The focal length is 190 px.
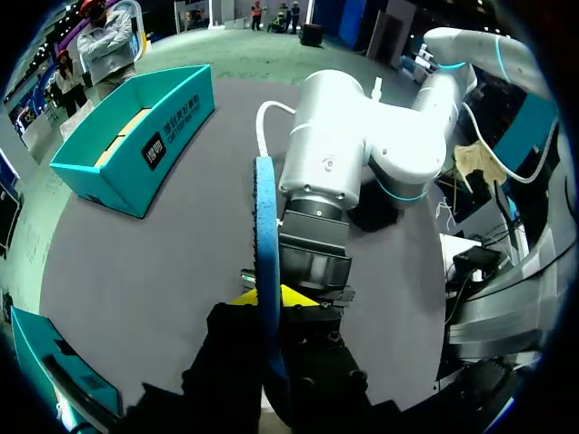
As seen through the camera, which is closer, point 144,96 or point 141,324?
point 141,324

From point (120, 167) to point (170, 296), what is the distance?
0.695ft

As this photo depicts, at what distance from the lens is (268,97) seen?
19.92 inches

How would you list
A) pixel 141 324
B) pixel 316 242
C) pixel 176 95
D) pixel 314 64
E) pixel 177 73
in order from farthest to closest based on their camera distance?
pixel 314 64 → pixel 177 73 → pixel 176 95 → pixel 141 324 → pixel 316 242

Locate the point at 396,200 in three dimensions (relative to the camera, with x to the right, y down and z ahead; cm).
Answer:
(16.2, -2.5, 25.8)

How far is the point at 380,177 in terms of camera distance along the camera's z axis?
239 millimetres

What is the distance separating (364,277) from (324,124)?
0.240m

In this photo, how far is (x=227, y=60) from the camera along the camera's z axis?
2485 mm

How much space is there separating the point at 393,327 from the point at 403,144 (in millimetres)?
282

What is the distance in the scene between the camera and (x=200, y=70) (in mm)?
308

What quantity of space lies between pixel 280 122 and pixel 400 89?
13.233 ft

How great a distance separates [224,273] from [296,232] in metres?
0.154

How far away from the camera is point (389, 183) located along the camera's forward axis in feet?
0.755

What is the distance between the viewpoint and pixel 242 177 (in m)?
0.351

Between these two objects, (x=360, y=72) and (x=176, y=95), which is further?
(x=360, y=72)

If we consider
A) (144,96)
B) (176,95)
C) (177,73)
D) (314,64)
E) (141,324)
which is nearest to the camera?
(141,324)

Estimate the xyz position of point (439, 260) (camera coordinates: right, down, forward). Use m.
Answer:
(0.333, 0.095, 0.322)

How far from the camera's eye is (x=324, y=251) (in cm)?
17.0

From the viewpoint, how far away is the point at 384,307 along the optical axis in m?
0.269

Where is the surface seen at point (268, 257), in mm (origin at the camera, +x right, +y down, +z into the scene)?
(-8, 15, 72)

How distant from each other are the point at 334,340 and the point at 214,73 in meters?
3.309

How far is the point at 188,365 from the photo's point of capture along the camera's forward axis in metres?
0.190
